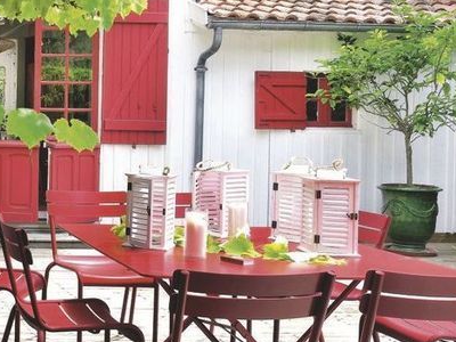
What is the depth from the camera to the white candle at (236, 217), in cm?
416.8
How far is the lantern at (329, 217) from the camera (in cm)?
404.7
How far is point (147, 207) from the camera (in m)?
4.078
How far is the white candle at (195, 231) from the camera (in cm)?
392.4
